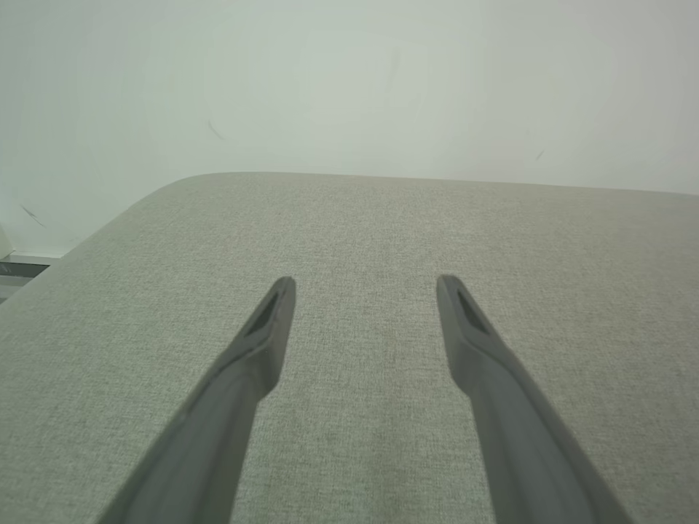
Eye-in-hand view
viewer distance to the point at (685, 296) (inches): 9.7
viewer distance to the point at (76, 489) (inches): 6.4
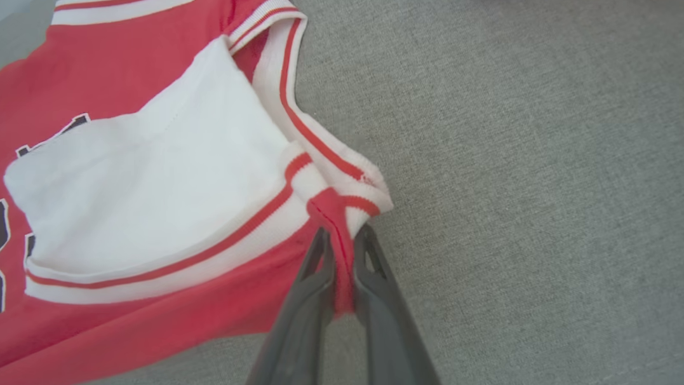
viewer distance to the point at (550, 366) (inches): 4.5
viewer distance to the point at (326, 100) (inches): 6.7
